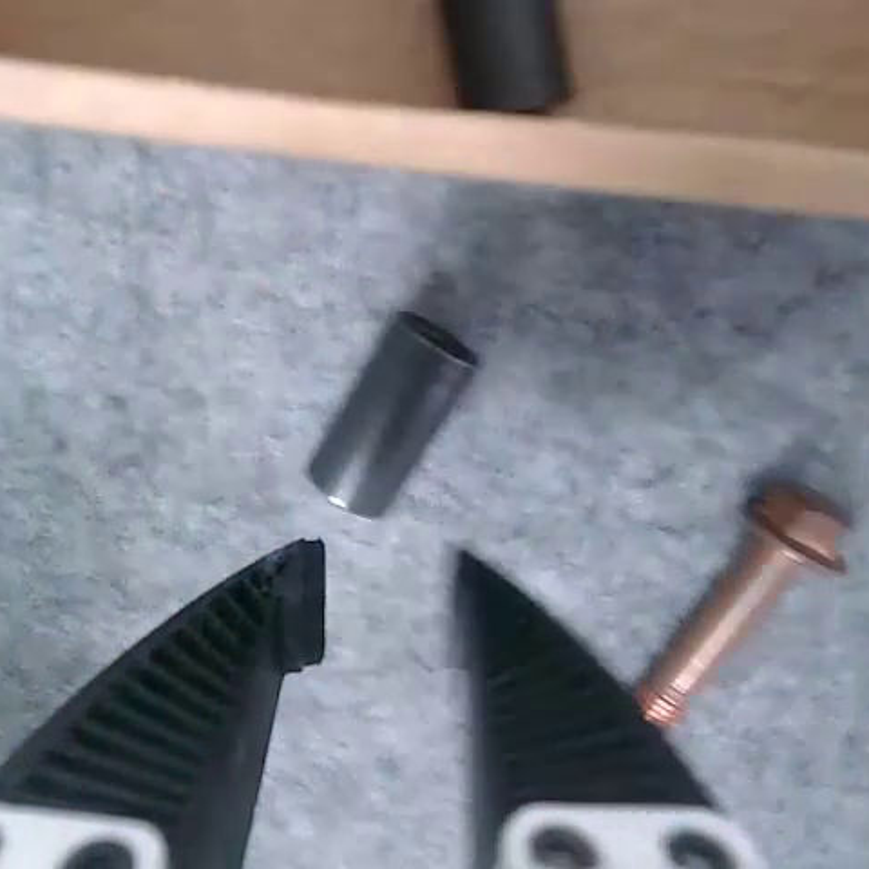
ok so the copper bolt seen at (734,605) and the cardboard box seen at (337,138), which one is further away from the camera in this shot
It's the copper bolt.
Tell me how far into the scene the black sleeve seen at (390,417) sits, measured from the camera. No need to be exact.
It's 5 in away.
